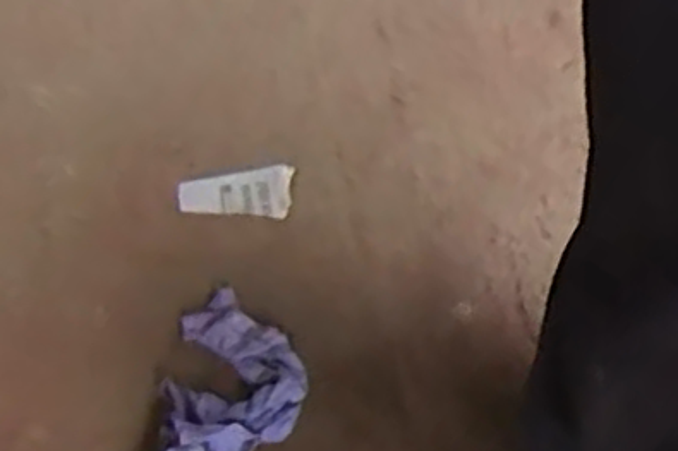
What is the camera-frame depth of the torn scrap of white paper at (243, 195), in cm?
116.8
